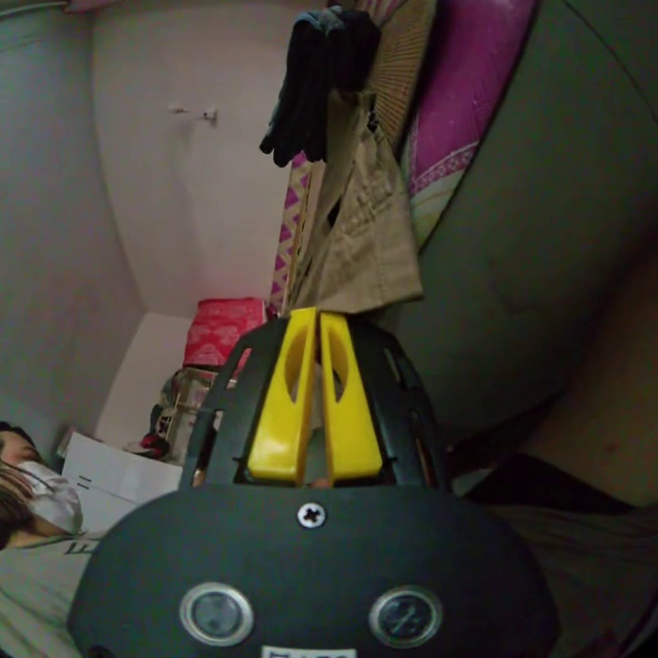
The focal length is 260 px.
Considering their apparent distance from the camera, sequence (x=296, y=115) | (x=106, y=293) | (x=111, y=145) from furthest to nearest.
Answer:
(x=106, y=293) > (x=111, y=145) > (x=296, y=115)

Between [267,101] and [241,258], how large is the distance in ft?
5.657

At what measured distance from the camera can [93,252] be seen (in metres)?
2.071

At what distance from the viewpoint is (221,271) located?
3042 mm

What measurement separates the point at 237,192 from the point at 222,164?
31.5 centimetres

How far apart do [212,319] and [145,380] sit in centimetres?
127.5

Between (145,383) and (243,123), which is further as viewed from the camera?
(145,383)

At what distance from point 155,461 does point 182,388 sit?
3.547 ft

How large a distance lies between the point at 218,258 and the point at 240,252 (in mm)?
309

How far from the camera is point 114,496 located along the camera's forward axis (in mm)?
1779

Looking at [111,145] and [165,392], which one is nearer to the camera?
[111,145]

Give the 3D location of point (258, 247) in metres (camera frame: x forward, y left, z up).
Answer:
(2.777, 0.777, 0.896)

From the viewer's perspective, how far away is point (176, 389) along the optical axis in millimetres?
3009

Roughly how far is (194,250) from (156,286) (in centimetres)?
101.0

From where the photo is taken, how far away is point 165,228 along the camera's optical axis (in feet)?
8.085

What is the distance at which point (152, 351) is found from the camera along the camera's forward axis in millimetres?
3301

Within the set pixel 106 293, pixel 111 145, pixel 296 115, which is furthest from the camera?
pixel 106 293

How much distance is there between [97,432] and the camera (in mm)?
2451

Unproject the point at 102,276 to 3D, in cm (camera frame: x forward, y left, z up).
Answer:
(233.8, 259.8, 56.3)

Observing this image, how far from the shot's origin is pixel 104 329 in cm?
257.4

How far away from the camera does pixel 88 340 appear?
229.9cm

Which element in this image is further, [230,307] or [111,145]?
[230,307]

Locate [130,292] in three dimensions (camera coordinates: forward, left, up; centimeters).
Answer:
(302.0, 272.3, 46.6)
